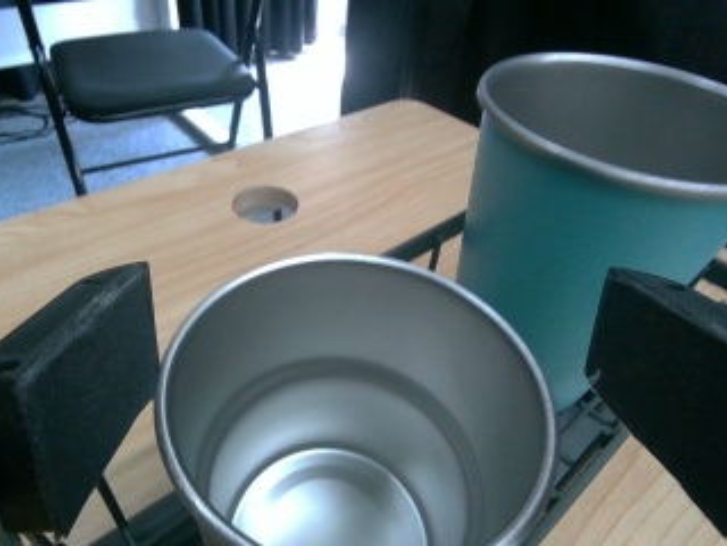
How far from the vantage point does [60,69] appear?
922 millimetres

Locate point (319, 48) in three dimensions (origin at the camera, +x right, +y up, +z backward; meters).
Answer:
(-0.218, 1.091, -2.387)

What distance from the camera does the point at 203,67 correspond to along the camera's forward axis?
99.4 centimetres

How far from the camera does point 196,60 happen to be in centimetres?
101.9

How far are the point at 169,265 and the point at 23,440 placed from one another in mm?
263

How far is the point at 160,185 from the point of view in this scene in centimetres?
37.1

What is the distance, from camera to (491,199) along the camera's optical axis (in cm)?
15.2

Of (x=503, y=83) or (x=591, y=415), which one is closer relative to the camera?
(x=503, y=83)

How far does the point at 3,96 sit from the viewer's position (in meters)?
1.633

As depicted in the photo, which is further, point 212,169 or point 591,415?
point 212,169

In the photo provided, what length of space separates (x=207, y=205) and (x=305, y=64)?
6.732 ft

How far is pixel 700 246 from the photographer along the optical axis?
0.132 meters

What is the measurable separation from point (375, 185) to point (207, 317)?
320mm

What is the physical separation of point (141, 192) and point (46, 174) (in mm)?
1330

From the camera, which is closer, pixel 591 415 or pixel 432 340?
pixel 432 340

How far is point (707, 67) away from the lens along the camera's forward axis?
1.056 metres

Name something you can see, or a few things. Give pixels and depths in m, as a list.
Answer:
- steel cup (353,399): 0.138 m
- teal cup (596,214): 0.128 m

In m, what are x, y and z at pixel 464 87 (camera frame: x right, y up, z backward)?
(0.303, 0.560, -1.513)
